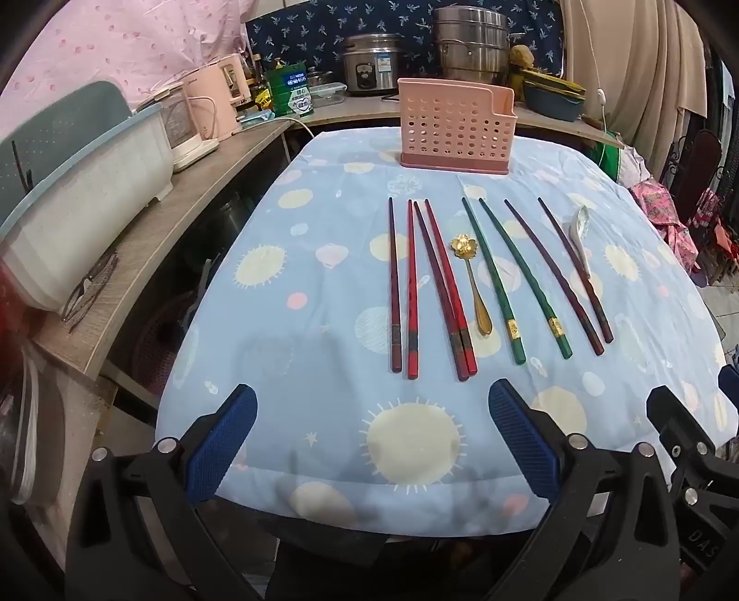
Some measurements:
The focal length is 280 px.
**Determine whether the point at <480, 459> is positioned farther from the camera than the point at <357, 130>.**
No

**Which is at a greater distance from the camera, the point at <273, 402> or the point at <297, 334>?**
point at <297, 334>

**Could you estimate how far the point at <547, 456> is from the camera, in centimetres?**
6.0

**Taking depth into account, what's the distance between the point at <480, 459> and the point at <357, 130>, in centimetres?**
67.9

**Order the point at <463, 434> and the point at <401, 223> by distance to the camera: which is closest?**
point at <463, 434>

**Give me the direct distance from the point at <297, 334> to the point at <547, 456>. (in centimetres)**
21.3

